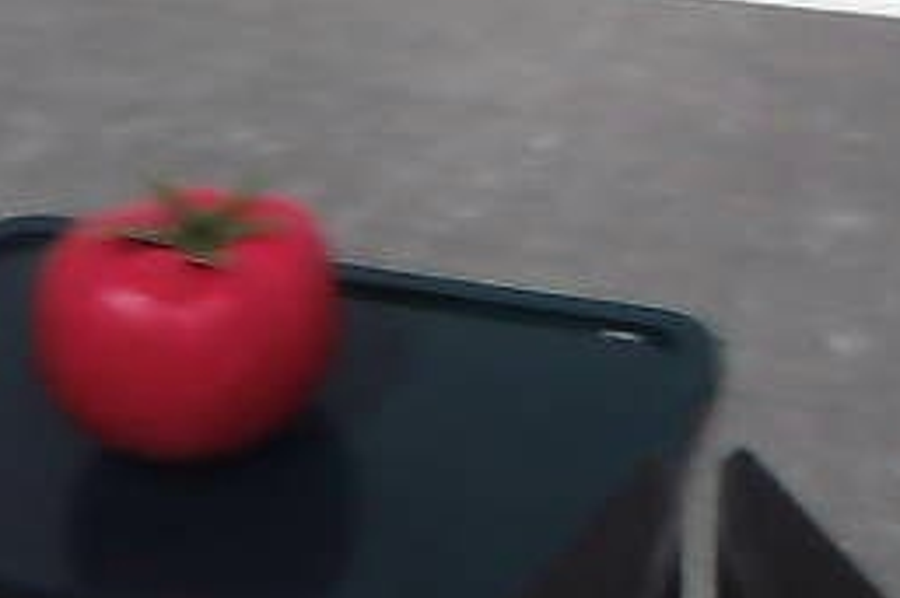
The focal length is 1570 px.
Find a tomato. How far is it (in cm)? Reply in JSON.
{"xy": [183, 309], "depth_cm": 41.4}
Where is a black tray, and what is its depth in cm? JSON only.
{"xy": [478, 414], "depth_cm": 47.0}
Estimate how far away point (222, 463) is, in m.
0.45
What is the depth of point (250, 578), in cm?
40.5
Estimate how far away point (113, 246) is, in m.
0.42
